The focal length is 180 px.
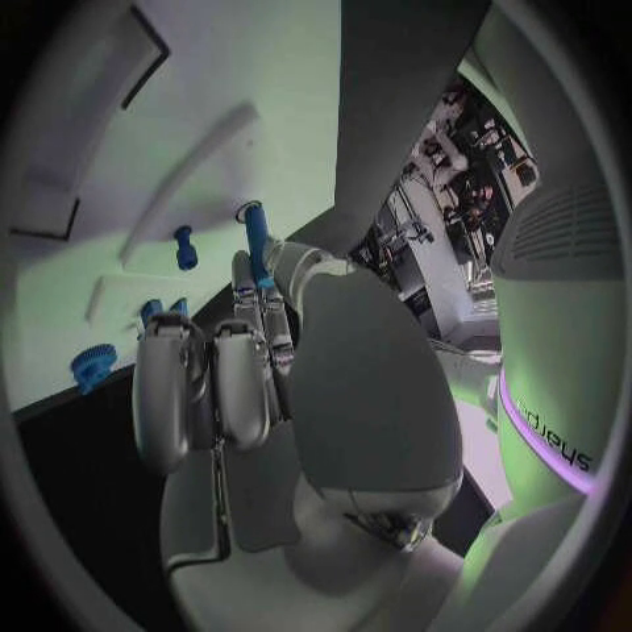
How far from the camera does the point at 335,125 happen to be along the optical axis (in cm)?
9.7

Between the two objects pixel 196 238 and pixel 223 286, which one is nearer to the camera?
pixel 196 238

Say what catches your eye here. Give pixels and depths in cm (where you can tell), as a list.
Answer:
- blue peg (257, 240): 11.8 cm
- gear (95, 365)

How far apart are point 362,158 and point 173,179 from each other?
0.560ft

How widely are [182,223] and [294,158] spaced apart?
0.083 meters

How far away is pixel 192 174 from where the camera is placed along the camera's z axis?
0.067 m

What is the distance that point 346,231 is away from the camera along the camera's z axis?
372 millimetres

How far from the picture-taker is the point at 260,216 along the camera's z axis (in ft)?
0.385

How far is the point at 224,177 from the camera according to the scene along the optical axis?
0.270 feet

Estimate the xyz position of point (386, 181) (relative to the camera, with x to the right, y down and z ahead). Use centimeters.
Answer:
(11.7, -17.0, 23.3)

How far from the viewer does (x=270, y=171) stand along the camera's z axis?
0.345ft

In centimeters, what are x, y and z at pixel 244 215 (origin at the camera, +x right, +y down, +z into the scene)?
(-5.2, -6.2, 12.1)

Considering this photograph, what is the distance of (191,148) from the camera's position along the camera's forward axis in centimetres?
5.6

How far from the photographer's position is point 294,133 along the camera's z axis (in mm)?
88

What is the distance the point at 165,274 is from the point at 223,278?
0.094 m

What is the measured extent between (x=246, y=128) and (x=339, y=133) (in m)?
0.074

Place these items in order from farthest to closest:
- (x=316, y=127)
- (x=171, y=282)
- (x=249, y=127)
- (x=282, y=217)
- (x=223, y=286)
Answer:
(x=223, y=286) > (x=282, y=217) > (x=171, y=282) > (x=316, y=127) > (x=249, y=127)

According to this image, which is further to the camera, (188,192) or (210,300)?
(210,300)
